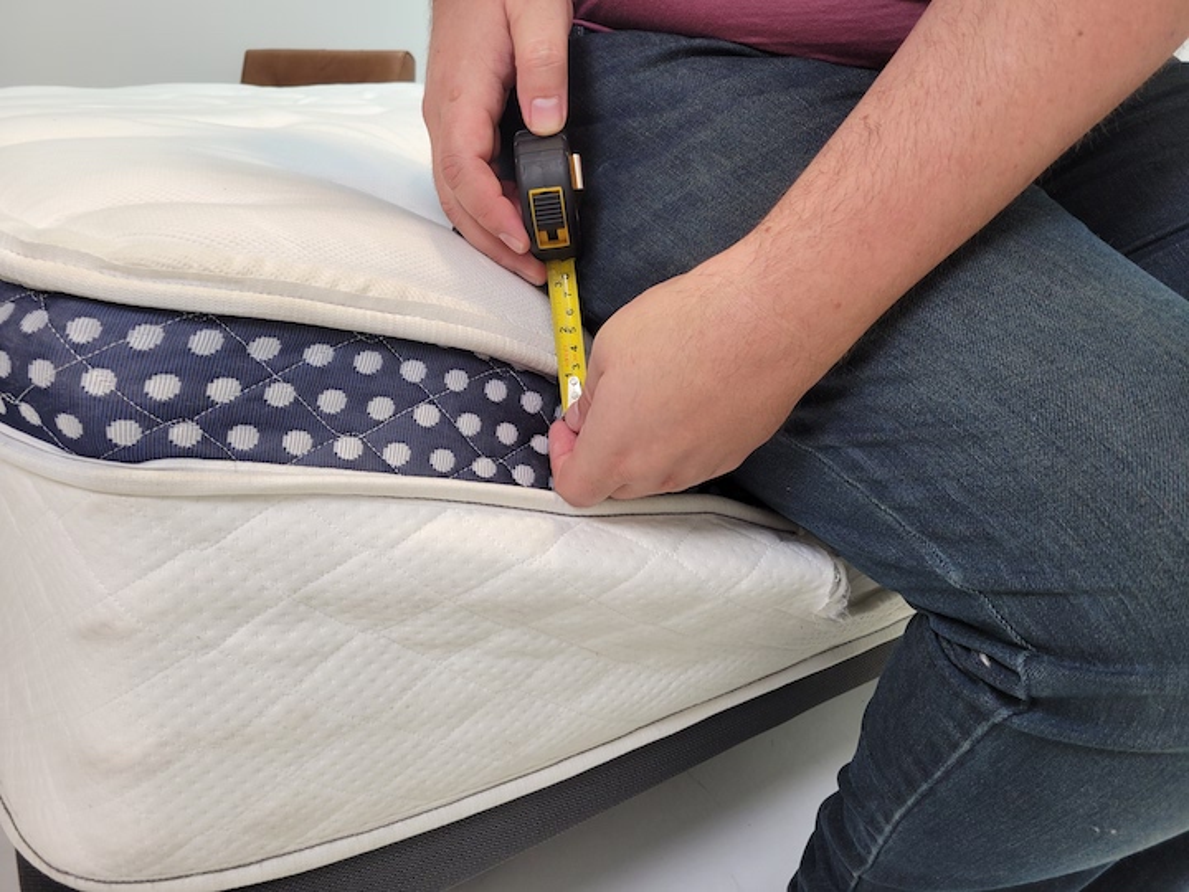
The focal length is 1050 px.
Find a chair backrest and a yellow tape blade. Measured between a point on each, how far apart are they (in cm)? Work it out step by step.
Chair backrest: at (326, 66), depth ~ 235.0 cm
Yellow tape blade: at (567, 329), depth ~ 70.9 cm
Gap across the image ~ 96.5 cm
Depth gap = 235.0 - 70.9 = 164.1 cm
Straight-line distance = sqrt(gap across the image**2 + depth gap**2) = sqrt(96.5**2 + 164.1**2) = 190.4 cm
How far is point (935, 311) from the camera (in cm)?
61.3
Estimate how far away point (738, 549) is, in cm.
72.4
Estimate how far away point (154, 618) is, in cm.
57.7
